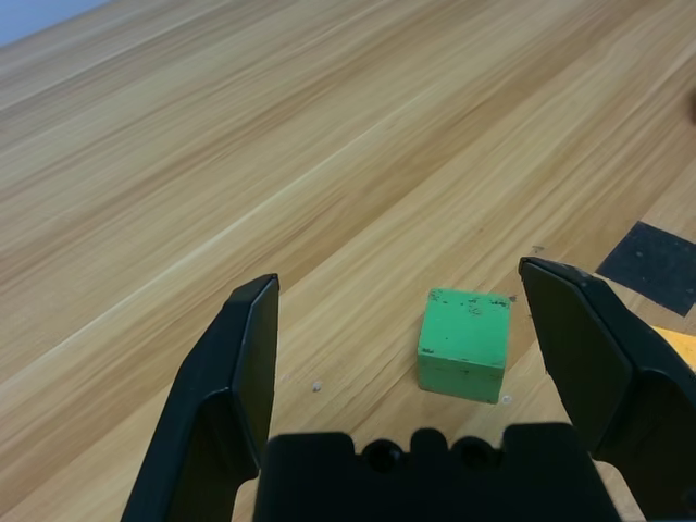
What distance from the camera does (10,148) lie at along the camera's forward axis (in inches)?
16.39

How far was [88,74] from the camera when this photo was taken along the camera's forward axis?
49.1cm

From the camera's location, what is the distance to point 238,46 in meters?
0.484

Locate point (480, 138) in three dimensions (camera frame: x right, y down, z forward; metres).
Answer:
(0.107, -0.102, 0.348)

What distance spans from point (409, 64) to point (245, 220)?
0.239 meters

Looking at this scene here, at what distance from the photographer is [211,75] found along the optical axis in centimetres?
45.3

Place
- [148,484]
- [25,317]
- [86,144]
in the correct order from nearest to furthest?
[148,484] → [25,317] → [86,144]

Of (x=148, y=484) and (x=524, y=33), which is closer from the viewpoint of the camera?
(x=148, y=484)

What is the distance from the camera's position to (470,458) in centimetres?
6.3

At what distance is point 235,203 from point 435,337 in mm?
207

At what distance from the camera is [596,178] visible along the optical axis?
0.989ft

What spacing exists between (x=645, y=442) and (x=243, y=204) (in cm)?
30.2

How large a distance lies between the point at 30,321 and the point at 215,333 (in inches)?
10.54

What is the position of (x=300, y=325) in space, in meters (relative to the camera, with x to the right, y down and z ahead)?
(-0.029, 0.038, 0.260)

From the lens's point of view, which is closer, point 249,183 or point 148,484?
point 148,484

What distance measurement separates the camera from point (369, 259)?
0.286 meters

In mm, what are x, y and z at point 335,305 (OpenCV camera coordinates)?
(-8, 26, 266)

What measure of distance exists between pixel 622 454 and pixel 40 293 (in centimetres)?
34.5

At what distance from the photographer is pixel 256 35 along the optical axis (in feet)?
1.626

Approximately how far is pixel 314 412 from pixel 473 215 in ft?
0.554

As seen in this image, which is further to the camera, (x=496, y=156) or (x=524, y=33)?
(x=524, y=33)

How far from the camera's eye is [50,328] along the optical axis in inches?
10.95

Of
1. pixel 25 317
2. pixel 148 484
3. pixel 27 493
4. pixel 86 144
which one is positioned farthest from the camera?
pixel 86 144
